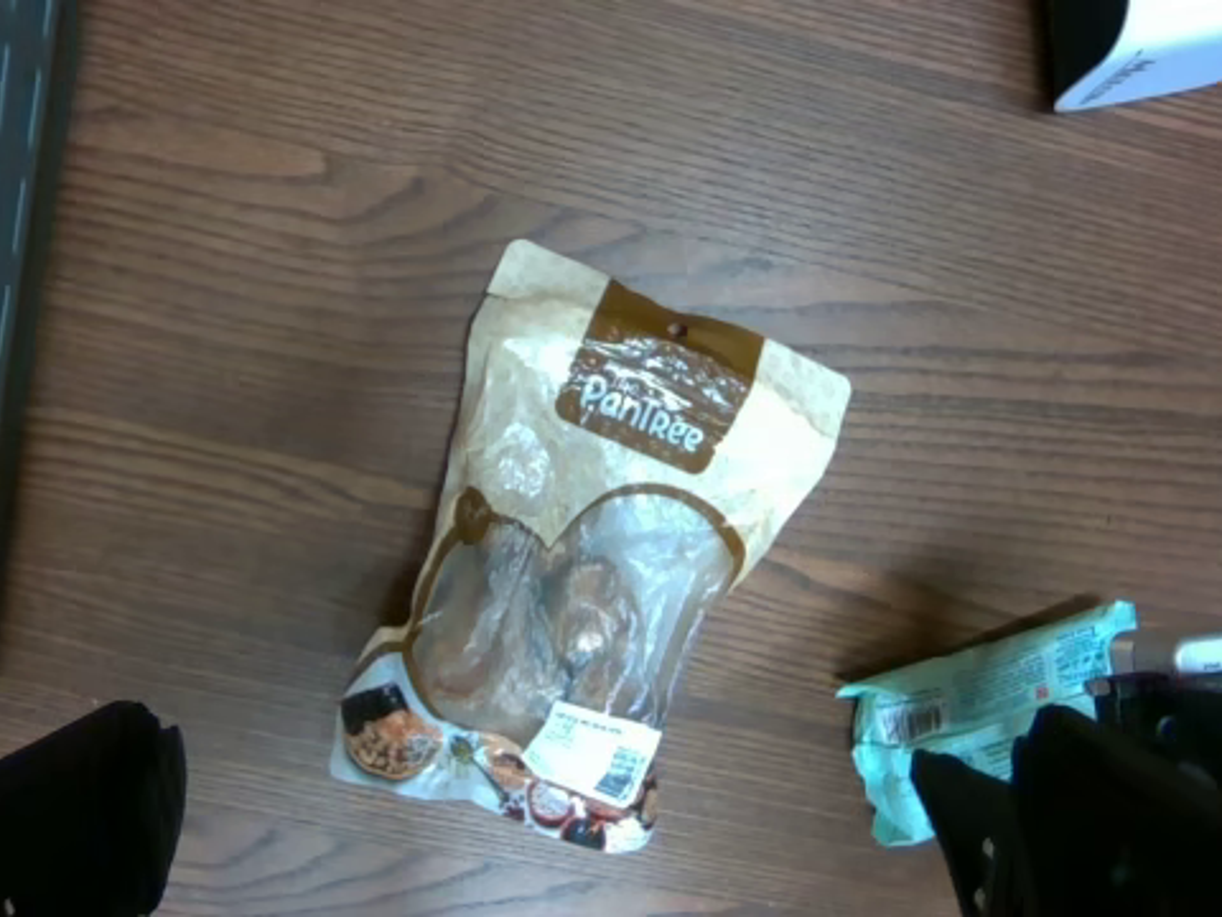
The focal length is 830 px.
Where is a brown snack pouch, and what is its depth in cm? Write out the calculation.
Pixel: (647, 421)
Edges: (485, 806), (681, 317)
Size in pixels = √((681 - 485)² + (806 - 317)²) = 527 px
Real size ≈ 21.4 cm
Depth = focal length · real size / size in pixels = 830 · 21.4 / 527 = 33.7 cm
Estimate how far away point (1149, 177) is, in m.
0.36
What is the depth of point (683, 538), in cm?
34.0
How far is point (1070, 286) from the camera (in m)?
0.36
